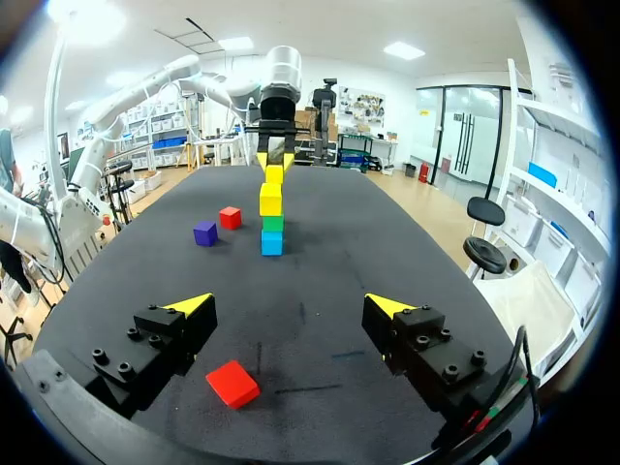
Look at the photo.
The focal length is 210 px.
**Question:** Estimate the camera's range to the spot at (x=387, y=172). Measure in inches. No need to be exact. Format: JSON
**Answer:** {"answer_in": 168}

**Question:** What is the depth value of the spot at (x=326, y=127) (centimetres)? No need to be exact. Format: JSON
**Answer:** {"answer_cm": 254}

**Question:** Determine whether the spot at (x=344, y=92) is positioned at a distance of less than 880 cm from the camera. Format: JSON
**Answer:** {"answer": true}

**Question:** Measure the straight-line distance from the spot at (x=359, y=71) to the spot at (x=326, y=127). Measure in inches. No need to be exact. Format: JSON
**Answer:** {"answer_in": 109}

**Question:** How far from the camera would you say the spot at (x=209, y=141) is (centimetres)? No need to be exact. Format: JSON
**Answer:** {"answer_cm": 209}

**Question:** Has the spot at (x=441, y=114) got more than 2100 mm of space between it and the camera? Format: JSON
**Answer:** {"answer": true}

